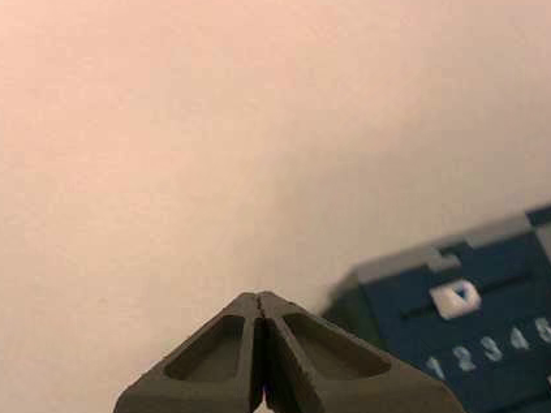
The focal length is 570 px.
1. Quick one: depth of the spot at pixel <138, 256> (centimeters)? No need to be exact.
~37cm
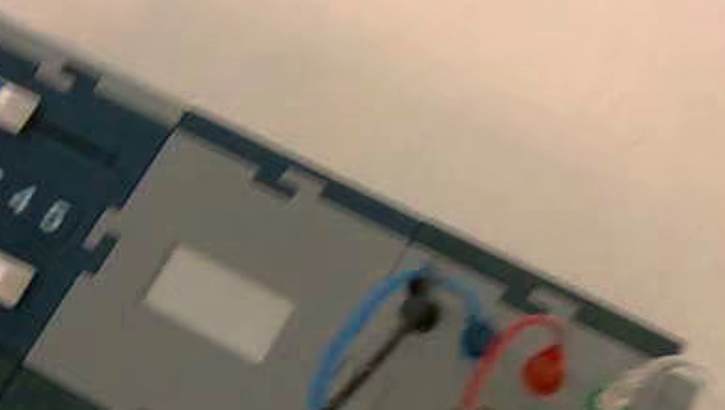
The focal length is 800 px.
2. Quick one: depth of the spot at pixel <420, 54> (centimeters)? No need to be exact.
~41cm
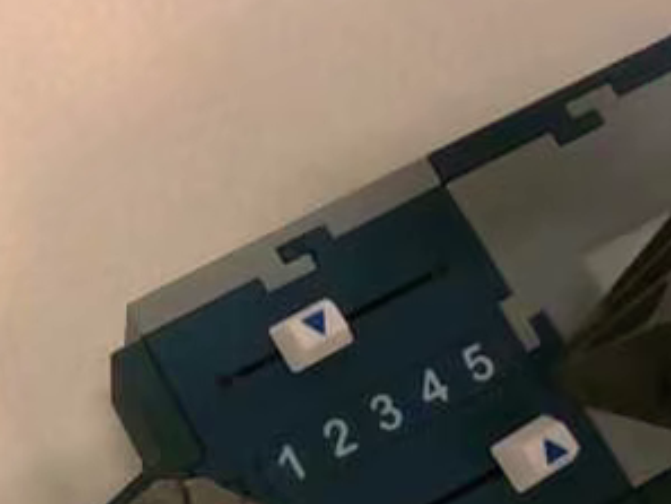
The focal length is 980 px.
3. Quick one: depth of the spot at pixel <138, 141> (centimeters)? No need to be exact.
~38cm
